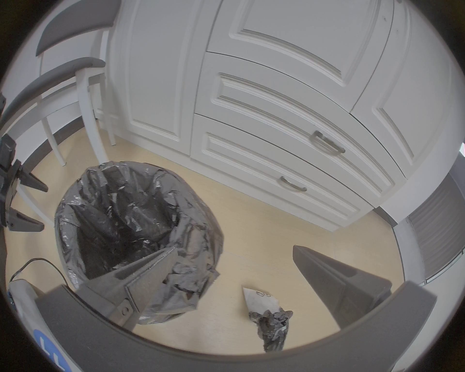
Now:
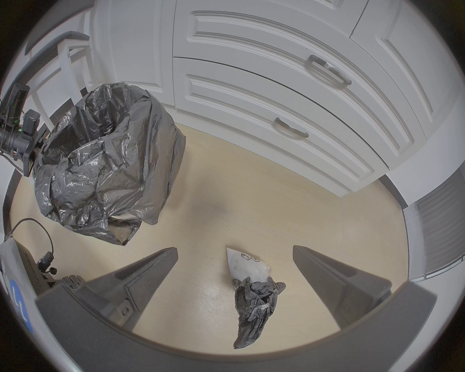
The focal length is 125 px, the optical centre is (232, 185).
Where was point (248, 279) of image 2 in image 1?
[269, 311]
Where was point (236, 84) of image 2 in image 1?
[249, 147]
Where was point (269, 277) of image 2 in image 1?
[280, 308]
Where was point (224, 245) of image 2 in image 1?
[240, 286]
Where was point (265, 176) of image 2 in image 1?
[269, 221]
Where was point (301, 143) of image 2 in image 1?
[300, 194]
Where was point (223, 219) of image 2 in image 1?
[237, 263]
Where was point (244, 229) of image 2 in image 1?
[255, 270]
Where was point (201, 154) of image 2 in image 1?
[213, 203]
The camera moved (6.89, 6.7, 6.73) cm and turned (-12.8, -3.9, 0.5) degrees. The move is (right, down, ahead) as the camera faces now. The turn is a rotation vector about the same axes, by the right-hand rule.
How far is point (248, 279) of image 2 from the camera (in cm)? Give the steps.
Same point in image 1: (269, 311)
Lens distortion: too large to triangulate
Depth ≈ 17.3 cm
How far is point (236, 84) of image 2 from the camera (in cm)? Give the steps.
Same point in image 1: (249, 147)
Lens distortion: too large to triangulate
Depth ≈ 27.6 cm
